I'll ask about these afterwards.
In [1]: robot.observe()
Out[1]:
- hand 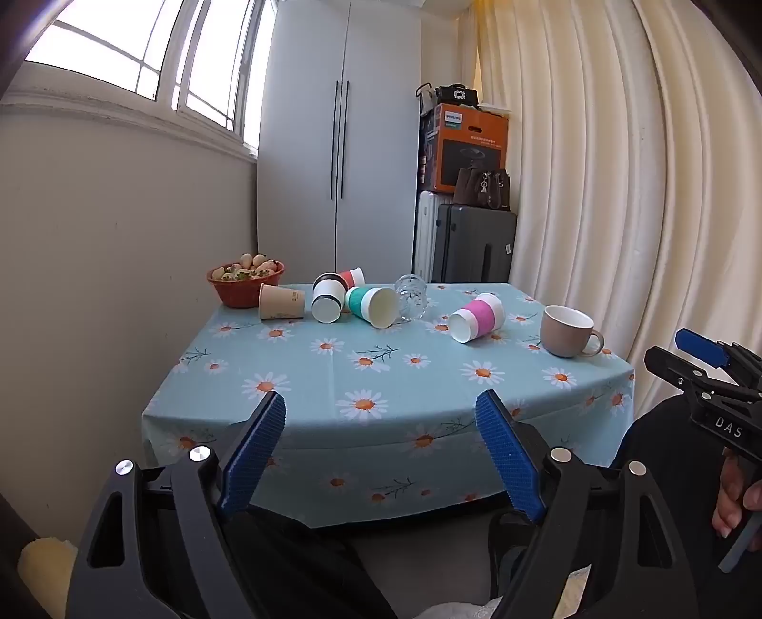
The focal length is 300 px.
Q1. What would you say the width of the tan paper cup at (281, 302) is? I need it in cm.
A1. 5.9

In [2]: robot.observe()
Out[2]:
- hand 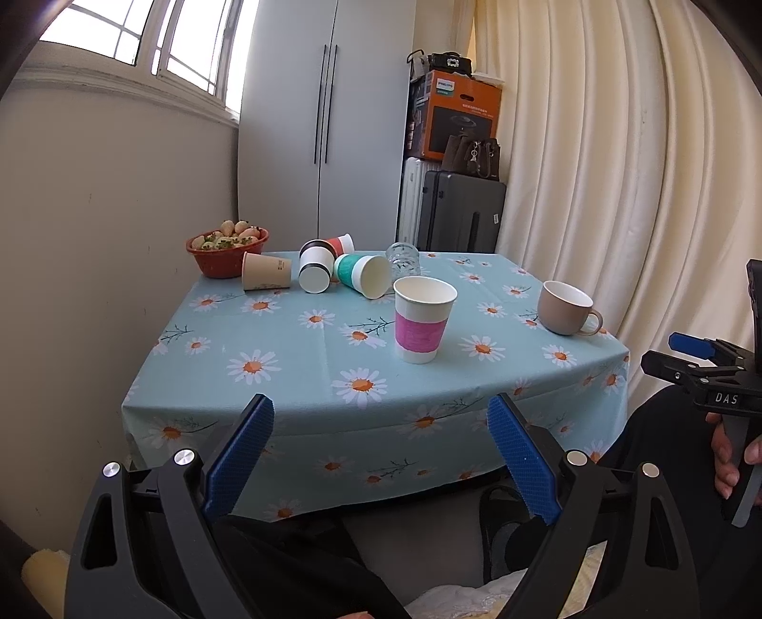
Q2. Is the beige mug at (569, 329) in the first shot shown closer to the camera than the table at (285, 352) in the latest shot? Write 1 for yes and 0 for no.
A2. 0

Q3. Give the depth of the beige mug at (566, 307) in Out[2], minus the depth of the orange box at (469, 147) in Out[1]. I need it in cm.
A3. -97.6

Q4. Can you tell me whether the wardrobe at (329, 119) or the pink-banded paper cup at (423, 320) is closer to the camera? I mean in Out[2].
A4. pink-banded paper cup

